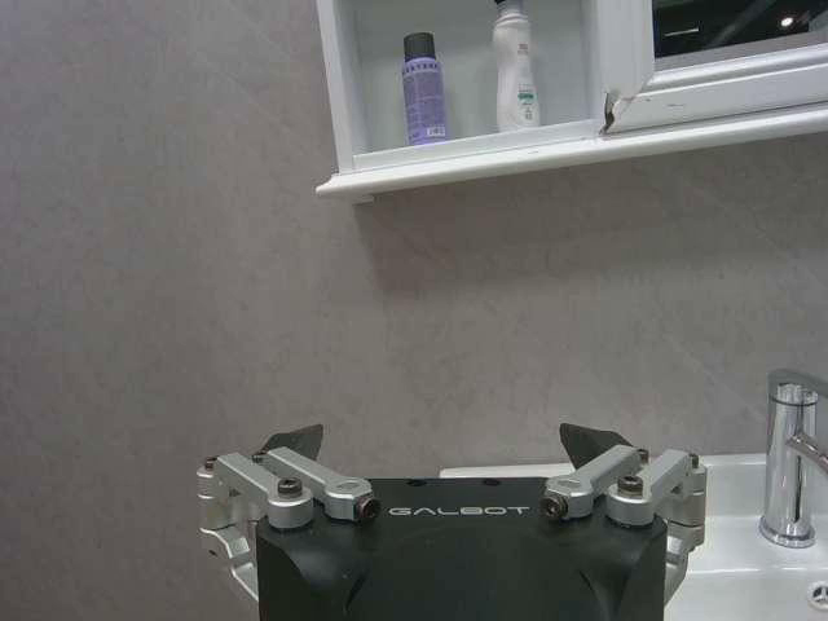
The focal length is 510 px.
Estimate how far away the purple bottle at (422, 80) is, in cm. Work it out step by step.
Real size: about 12.0 cm
Edge pixels: (418, 32), (428, 142)
Size in pixels = sqrt((428 - 418)^2 + (142 - 32)^2) = 110 px
Depth = focal length * real size / size in pixels = 510 * 12.0 / 110 = 55.6 cm
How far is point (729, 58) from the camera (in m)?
0.459
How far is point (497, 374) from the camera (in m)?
0.649
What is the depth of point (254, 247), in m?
0.662
